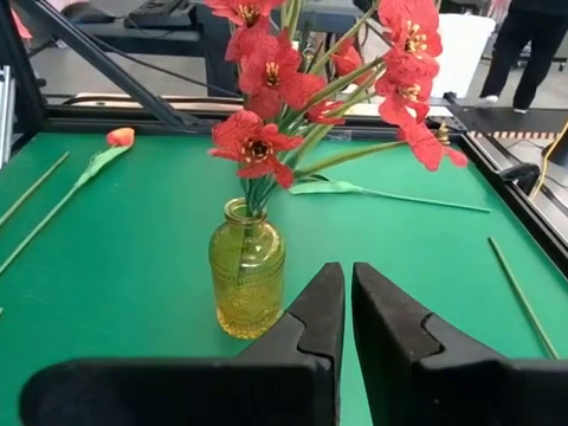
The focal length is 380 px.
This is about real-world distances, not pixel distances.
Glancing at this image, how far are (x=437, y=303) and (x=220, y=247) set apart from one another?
9.39 inches

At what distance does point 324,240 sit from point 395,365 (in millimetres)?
408

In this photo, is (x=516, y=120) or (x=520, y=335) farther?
(x=516, y=120)

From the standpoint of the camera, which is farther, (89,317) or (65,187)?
(65,187)

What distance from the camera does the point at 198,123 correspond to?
26.43 inches

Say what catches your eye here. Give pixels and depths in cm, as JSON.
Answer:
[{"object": "vase", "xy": [245, 272], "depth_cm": 29.8}]

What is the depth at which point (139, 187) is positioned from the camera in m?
0.545

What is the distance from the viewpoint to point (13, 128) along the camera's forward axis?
638mm

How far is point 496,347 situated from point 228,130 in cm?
32.9

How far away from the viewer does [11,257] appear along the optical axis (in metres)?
0.426

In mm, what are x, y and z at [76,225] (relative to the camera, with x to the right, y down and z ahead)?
(-248, 15, 476)

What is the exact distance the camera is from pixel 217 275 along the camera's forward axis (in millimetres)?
309

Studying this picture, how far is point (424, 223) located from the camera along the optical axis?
503 millimetres

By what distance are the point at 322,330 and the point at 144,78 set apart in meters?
0.943

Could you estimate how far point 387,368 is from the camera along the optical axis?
68 millimetres

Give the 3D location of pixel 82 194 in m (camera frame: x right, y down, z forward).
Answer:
(-0.267, -0.024, 0.527)

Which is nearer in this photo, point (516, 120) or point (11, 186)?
point (11, 186)

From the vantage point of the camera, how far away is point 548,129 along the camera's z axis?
2900 mm
